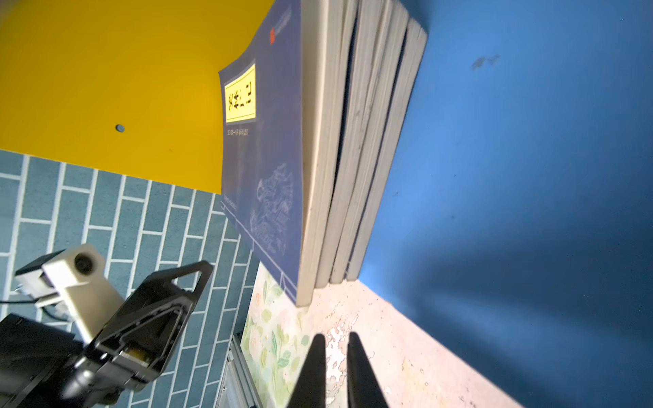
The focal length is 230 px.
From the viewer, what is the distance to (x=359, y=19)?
0.306 ft

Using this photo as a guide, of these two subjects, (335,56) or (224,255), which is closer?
(335,56)

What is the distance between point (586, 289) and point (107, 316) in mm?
357

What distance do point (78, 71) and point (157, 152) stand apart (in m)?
0.07

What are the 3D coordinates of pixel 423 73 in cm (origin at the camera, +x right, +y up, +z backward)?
(4.7, 6.7, -11.8)

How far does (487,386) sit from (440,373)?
1.60 inches

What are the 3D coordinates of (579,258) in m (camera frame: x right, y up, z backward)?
(0.074, -0.012, -0.068)

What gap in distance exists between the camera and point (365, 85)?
0.339 ft

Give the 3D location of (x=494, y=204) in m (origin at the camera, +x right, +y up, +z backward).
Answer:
(0.061, 0.003, -0.087)

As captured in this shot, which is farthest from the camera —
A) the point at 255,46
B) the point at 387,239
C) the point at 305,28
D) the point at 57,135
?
the point at 57,135

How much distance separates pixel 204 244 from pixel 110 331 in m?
0.38

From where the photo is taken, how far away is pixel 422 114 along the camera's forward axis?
11.6 centimetres

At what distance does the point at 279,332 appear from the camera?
18.48 inches

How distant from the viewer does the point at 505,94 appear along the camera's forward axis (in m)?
0.09

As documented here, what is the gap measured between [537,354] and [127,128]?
0.957ft

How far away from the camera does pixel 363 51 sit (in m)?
0.10

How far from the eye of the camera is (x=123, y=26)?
18.3 cm

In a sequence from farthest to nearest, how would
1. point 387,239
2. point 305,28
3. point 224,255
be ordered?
point 224,255, point 387,239, point 305,28

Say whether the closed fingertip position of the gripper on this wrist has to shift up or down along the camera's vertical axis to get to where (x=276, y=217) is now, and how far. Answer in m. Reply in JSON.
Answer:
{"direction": "up", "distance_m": 0.048}

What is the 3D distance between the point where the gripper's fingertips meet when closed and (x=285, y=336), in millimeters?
406

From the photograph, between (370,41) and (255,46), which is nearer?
(370,41)

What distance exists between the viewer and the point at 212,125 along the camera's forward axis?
232mm

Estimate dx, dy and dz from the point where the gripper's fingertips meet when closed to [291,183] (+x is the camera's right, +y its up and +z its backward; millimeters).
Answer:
(-18, 64, -16)

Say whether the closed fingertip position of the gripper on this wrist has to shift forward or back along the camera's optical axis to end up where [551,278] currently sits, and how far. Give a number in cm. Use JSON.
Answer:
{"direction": "back", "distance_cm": 2.2}

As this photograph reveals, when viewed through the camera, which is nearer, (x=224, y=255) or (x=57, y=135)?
(x=57, y=135)

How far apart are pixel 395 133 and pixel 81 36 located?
0.788ft

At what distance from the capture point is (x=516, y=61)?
87 mm
